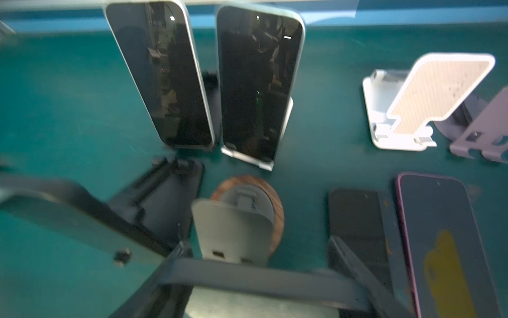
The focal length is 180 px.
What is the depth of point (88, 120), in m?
0.28
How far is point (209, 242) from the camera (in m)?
0.17
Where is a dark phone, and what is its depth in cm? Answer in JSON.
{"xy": [150, 29], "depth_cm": 15.3}
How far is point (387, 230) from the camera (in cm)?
20.2
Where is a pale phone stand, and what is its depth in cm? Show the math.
Location: (233, 223)
Edge pixels: (193, 219), (273, 227)
Span in pixels = √((273 − 193)² + (227 − 219)²) = 80 px
True span ≈ 6.8 cm
Depth = focal length × true span ÷ span in pixels = 180 × 6.8 ÷ 80 = 15.3 cm
